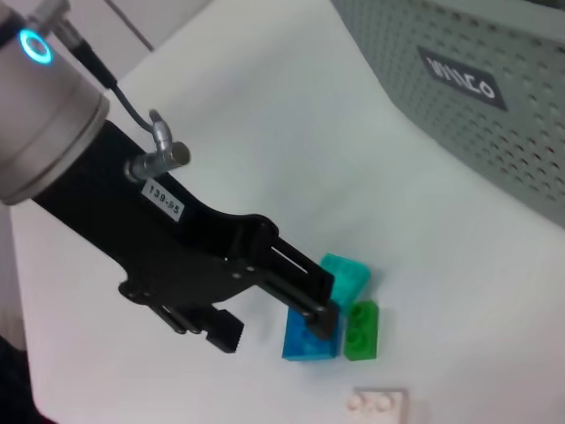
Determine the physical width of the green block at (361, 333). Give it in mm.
17 mm
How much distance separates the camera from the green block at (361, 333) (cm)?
32 cm
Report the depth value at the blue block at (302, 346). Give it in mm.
335 mm
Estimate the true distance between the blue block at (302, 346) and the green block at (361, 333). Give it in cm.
4 cm
